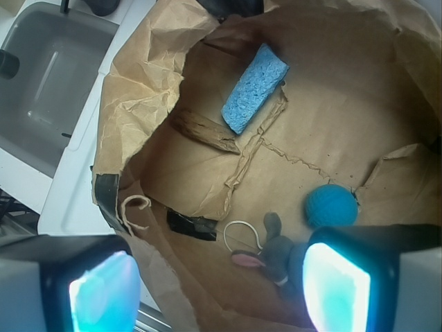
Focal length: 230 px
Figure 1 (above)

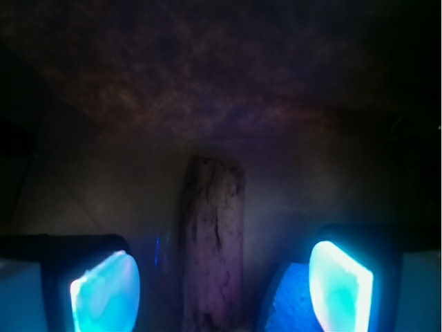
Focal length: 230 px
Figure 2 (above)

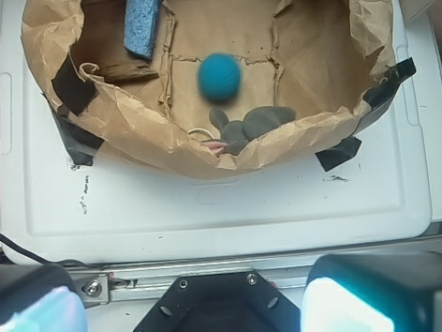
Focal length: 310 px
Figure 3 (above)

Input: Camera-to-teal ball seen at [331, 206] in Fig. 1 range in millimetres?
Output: 187mm
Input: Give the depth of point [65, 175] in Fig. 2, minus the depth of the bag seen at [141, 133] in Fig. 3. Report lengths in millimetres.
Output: -80mm
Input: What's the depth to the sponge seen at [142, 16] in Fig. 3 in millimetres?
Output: 272mm
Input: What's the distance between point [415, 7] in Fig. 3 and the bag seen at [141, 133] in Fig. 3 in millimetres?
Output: 309mm
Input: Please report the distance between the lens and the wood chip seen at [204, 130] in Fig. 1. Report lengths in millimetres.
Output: 200mm
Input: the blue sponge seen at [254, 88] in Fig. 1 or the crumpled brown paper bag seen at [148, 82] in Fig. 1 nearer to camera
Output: the crumpled brown paper bag
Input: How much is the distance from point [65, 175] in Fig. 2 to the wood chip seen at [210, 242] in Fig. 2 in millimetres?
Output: 65mm
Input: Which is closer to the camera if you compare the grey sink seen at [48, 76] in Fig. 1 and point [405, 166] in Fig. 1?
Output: point [405, 166] in Fig. 1
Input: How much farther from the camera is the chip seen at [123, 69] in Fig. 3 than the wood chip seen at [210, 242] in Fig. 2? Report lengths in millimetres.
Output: 206mm
